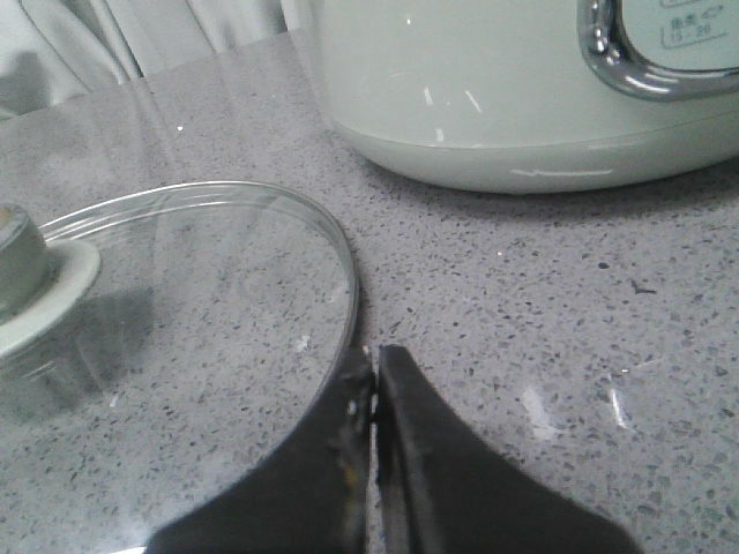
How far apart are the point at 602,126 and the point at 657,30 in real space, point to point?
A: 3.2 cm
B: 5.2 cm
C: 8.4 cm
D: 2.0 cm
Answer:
A
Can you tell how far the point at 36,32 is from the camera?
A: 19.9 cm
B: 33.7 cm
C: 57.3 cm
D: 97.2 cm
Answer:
C
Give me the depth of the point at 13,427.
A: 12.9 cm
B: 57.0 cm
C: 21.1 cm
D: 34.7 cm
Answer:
C
